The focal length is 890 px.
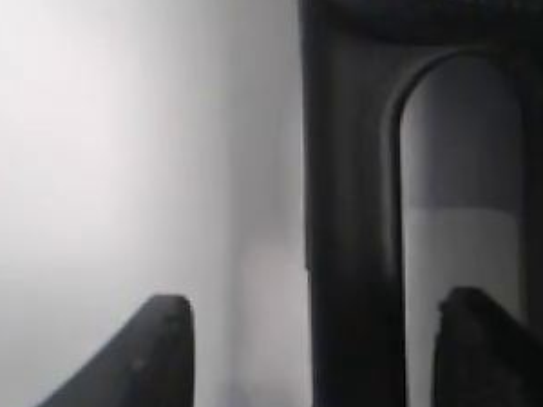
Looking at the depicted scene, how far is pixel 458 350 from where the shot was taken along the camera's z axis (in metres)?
0.107

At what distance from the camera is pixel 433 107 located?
0.544 ft

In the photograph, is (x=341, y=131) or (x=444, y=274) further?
(x=444, y=274)

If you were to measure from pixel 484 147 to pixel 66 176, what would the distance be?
7.9 cm

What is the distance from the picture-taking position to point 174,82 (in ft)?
0.545

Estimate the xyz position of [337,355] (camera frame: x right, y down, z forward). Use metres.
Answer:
(0.010, 0.022, 0.131)

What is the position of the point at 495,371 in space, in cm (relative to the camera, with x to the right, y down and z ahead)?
(2.3, 1.8, 9.4)

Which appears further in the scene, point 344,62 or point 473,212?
point 473,212

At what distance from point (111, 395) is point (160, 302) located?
0.92 inches

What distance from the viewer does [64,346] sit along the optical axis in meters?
0.172

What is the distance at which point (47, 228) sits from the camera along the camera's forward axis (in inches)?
6.67

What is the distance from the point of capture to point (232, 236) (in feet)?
0.556

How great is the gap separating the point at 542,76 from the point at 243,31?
0.059 meters

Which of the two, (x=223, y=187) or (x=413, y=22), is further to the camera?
(x=223, y=187)

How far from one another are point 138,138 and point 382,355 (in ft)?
0.214

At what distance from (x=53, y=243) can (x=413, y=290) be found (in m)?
0.069

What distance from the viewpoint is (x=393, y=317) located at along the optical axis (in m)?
0.130

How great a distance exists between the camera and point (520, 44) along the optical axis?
0.390ft

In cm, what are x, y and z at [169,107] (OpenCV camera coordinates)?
(-1.9, -1.8, 16.7)

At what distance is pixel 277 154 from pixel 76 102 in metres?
0.039

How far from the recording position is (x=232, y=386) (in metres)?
0.173
